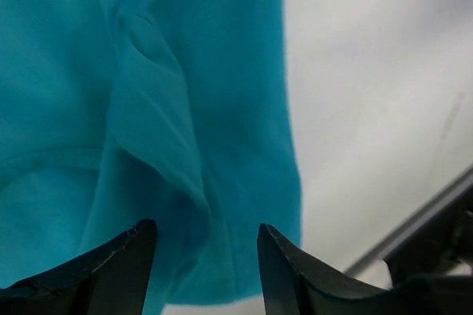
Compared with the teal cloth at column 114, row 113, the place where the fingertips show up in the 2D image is lower.
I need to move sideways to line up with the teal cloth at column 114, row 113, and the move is 4 centimetres left.
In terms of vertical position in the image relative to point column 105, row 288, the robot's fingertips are further up.
